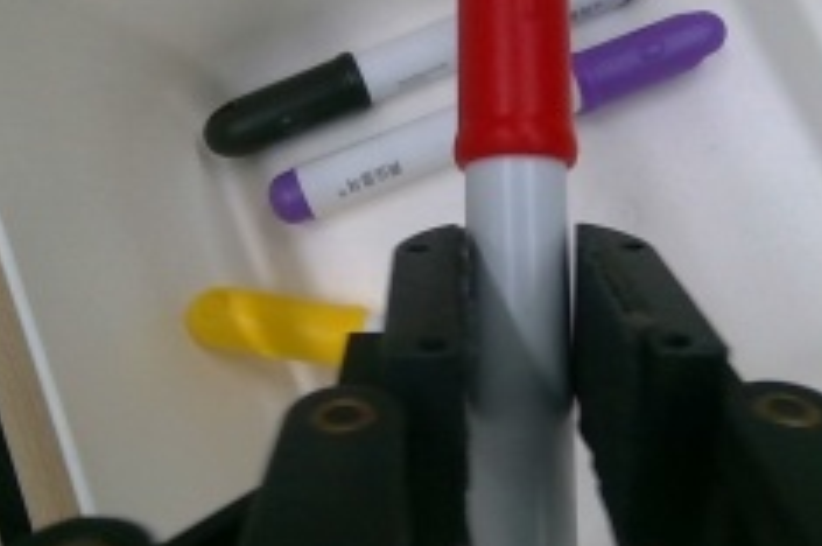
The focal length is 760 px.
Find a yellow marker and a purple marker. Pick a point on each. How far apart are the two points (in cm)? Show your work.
Yellow marker: pixel (246, 320), depth ~ 19.0 cm
Purple marker: pixel (638, 61), depth ~ 21.0 cm
Gap across the image ~ 12.4 cm
Depth gap = 21.0 - 19.0 = 2.0 cm
Distance = sqrt(gap across the image**2 + depth gap**2) = sqrt(12.4**2 + 2.0**2) = 12.6 cm
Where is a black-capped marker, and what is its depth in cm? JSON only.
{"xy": [334, 89], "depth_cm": 20.6}
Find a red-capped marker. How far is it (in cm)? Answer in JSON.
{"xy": [512, 141], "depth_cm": 9.8}
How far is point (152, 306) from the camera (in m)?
0.179
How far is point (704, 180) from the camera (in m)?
0.219
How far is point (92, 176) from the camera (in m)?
0.167
